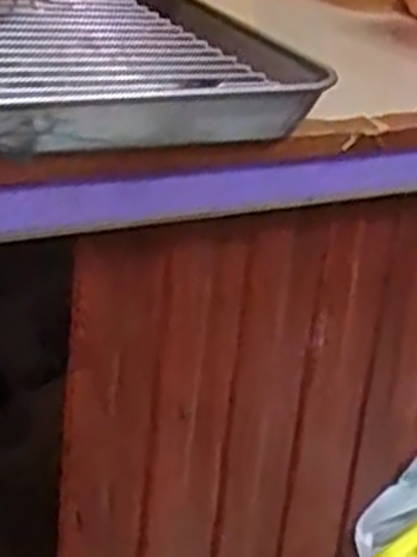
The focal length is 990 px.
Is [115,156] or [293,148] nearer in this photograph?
[115,156]

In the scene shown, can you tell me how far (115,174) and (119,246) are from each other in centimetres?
4.3

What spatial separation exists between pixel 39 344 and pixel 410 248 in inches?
14.72

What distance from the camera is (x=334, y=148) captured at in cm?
42.2

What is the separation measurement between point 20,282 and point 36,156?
1.368ft

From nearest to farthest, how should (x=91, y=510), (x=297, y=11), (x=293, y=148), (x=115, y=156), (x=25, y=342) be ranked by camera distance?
(x=115, y=156) → (x=293, y=148) → (x=91, y=510) → (x=297, y=11) → (x=25, y=342)

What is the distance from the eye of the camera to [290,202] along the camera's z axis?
43.4 centimetres

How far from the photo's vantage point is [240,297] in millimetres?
454

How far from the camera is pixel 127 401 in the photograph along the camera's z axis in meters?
0.450

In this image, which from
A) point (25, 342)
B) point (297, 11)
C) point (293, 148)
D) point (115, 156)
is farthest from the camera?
point (25, 342)

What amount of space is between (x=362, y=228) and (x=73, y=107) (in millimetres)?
180

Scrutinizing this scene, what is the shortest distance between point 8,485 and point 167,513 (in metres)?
0.310

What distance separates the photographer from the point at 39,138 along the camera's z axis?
0.341 metres

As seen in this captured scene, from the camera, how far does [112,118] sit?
1.150 ft

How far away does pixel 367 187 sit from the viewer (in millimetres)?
450

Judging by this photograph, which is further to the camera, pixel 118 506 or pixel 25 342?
pixel 25 342

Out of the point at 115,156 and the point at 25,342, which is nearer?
the point at 115,156

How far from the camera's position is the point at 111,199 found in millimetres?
380

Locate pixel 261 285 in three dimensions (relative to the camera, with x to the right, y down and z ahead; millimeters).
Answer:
(24, 3, 456)

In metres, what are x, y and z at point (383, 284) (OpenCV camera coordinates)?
(0.088, 0.003, 0.499)

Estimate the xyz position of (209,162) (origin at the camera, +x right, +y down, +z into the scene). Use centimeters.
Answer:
(0.0, -4.6, 39.2)

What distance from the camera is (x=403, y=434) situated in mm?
554

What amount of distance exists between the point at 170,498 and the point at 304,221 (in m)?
0.145
